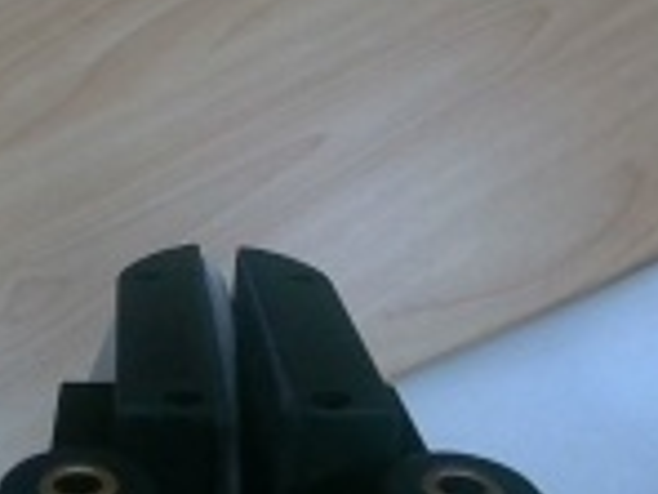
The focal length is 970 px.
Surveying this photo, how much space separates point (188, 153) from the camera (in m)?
0.289

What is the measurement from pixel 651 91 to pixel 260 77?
0.126 metres

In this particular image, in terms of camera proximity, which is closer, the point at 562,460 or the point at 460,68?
the point at 562,460

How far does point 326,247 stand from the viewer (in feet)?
0.925

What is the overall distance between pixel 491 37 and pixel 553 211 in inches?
2.72

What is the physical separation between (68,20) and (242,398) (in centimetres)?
24.7

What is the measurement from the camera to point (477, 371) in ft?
0.867

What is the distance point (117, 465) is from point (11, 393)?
0.182m

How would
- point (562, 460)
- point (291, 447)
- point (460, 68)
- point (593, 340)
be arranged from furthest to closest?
point (460, 68) → point (593, 340) → point (562, 460) → point (291, 447)

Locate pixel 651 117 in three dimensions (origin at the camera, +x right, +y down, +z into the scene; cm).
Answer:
(9.8, -4.0, 33.0)

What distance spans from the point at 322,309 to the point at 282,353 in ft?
0.038

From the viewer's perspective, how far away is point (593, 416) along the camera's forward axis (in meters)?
0.263

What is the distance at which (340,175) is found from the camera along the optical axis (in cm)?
29.6

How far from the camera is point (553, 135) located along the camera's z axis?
1.049 feet

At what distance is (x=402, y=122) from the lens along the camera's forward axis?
0.311 metres

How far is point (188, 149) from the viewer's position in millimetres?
290

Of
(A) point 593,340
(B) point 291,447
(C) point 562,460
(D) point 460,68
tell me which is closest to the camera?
(B) point 291,447

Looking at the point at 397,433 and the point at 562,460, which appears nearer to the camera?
the point at 397,433

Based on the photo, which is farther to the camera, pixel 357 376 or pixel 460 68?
pixel 460 68

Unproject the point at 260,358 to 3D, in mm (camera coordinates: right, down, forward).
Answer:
(-6, 10, 88)

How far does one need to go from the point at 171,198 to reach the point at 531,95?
0.401 feet

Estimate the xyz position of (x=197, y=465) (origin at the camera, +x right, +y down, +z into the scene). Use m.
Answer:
(-0.011, 0.018, 0.078)

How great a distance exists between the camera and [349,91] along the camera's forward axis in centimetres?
31.4
